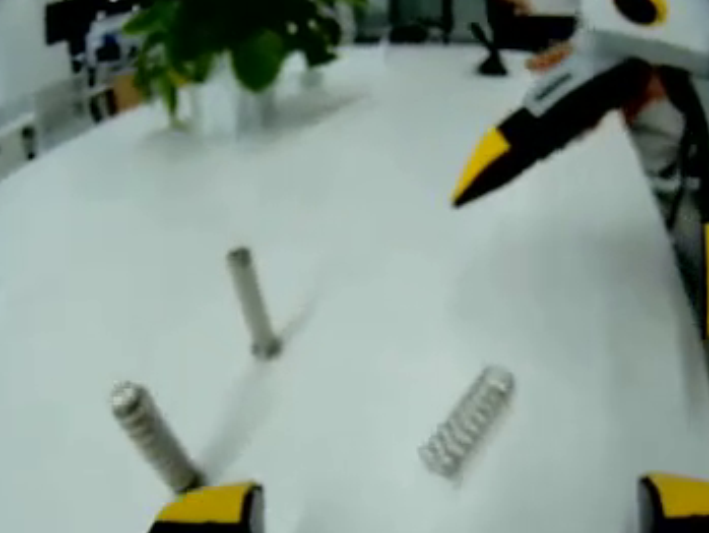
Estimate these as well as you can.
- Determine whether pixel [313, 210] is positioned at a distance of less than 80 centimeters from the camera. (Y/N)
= Y
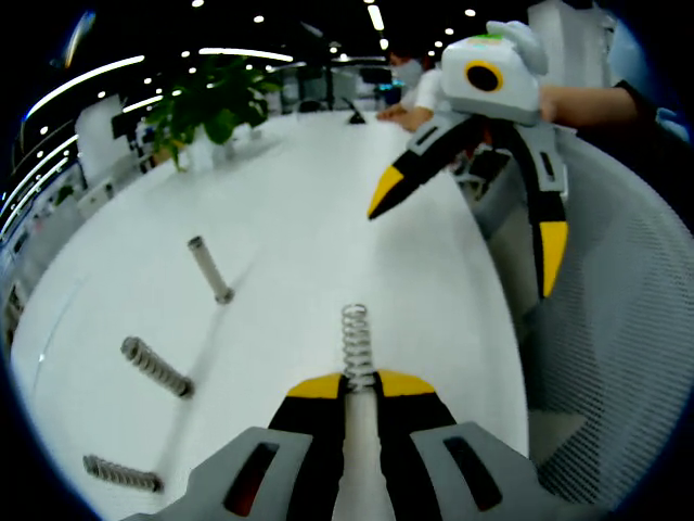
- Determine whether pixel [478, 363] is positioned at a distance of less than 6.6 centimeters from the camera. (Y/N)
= N
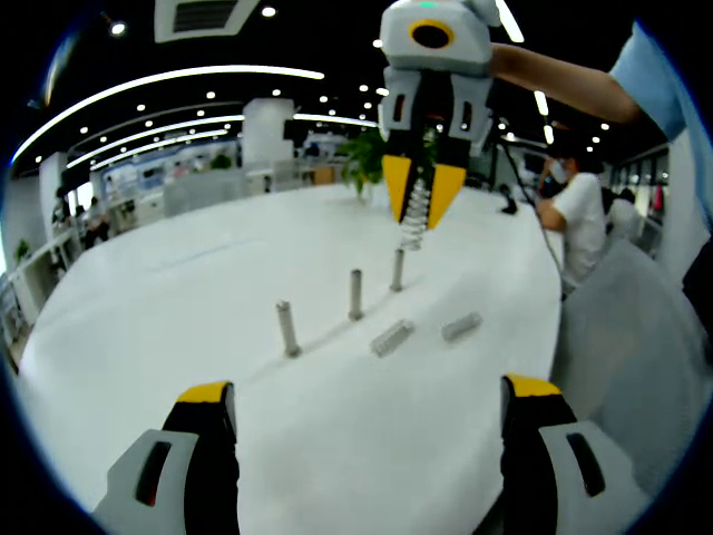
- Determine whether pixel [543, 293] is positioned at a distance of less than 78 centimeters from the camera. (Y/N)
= Y
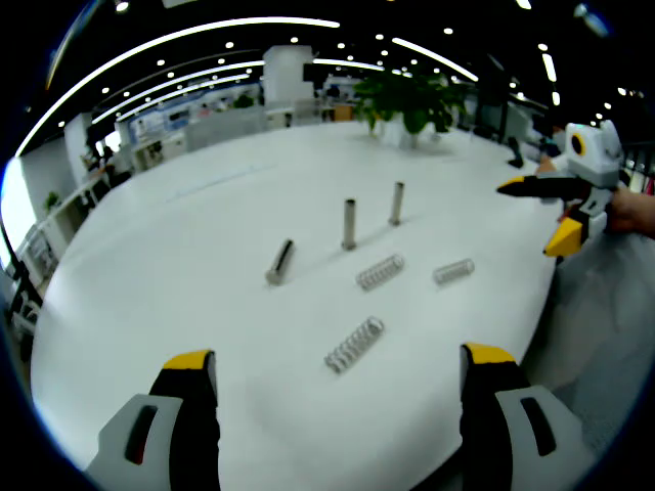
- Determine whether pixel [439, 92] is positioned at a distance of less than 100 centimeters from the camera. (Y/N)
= Y
